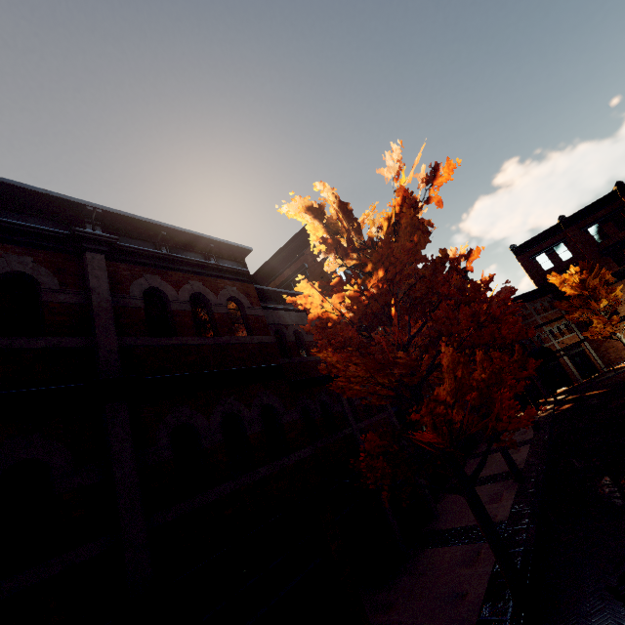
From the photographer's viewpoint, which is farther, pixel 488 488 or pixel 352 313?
pixel 488 488

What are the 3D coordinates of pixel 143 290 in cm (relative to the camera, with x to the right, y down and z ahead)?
(-334, -43, 616)

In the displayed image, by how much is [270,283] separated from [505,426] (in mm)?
15955

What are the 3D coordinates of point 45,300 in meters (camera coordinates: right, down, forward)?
(-4.15, -0.19, 4.86)

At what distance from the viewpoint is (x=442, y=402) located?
6676mm

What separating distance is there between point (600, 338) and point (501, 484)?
85.4ft

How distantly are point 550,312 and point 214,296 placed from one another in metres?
36.7

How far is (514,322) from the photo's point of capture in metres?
19.2

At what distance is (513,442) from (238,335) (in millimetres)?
6437

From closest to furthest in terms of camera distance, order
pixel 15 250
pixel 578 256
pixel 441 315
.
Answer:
pixel 15 250, pixel 441 315, pixel 578 256

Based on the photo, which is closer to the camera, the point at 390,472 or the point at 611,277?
the point at 390,472

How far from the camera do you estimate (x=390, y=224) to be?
7.59 meters

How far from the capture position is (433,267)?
8078 millimetres

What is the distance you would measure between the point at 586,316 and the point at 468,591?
32053mm

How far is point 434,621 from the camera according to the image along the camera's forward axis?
6773 mm

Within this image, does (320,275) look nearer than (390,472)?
No

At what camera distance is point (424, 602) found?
7531 mm

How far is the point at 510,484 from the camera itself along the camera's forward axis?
40.6 feet

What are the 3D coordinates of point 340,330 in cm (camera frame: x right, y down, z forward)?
(58, 38, 655)

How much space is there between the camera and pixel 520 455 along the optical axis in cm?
1538

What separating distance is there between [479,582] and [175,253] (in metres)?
10.6

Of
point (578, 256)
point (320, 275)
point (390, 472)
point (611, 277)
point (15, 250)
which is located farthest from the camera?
point (578, 256)

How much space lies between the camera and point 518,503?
10.6 metres
